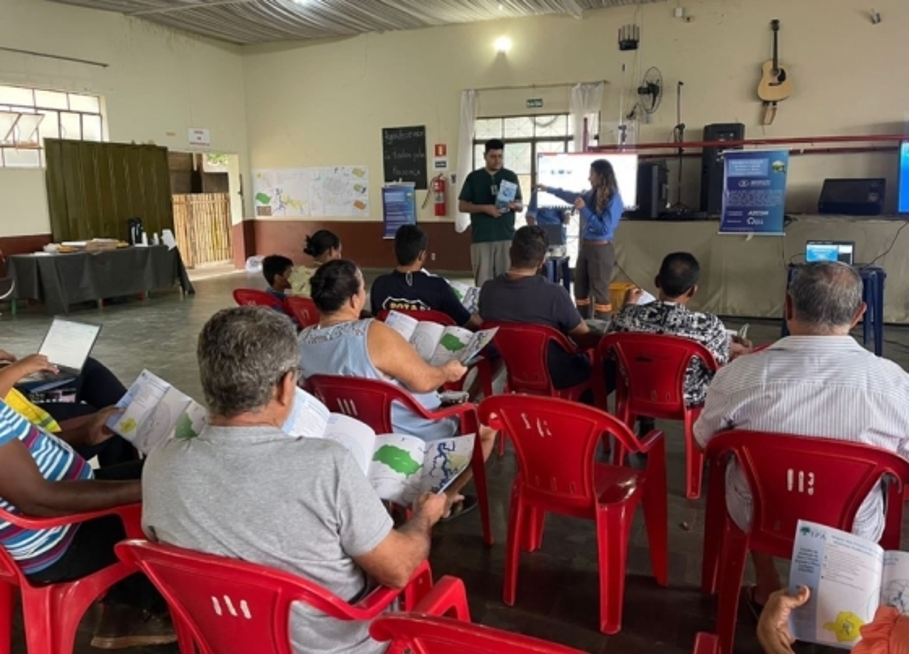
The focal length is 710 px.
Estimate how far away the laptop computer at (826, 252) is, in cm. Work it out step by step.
Opposite edges: (805, 250), (854, 253)
Real size: about 39.1 cm
Apparent size = sqrt((854 - 805)^2 + (253 - 250)^2) = 49 px
Distance from the camera = focal length * real size / apparent size = 710 * 39.1 / 49 = 566.6 cm
